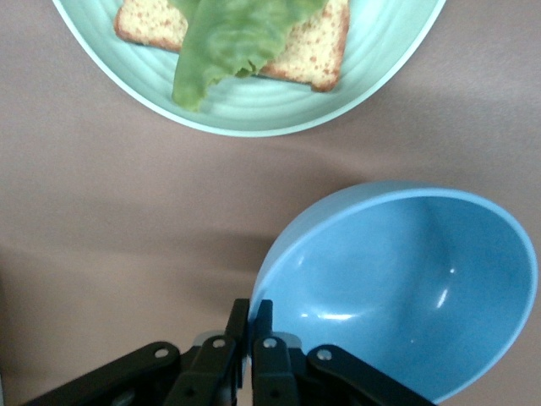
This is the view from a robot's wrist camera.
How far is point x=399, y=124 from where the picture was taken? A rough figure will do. about 20 cm
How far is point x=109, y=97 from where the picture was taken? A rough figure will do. about 20 cm
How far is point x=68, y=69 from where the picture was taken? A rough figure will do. about 19 cm
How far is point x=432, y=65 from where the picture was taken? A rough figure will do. about 19 cm
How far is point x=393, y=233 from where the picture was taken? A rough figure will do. about 18 cm
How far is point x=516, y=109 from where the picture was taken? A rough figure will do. about 19 cm
